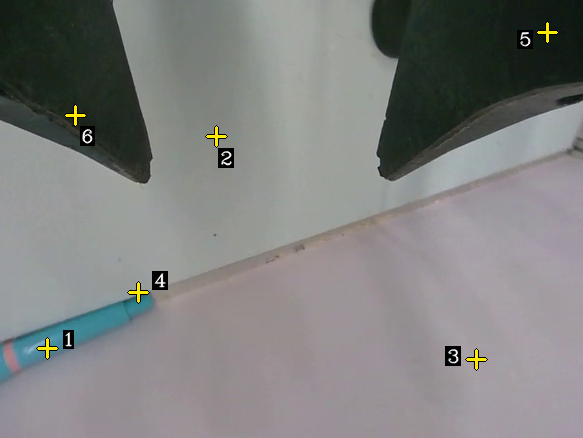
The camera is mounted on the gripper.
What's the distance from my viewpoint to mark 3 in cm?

45.0cm

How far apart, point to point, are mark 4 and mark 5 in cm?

49.3cm

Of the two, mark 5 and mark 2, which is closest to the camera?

mark 5

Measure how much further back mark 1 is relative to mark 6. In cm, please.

35.6cm

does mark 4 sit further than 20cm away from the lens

yes

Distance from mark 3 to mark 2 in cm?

38.3cm

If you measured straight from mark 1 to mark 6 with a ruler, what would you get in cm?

46.4cm

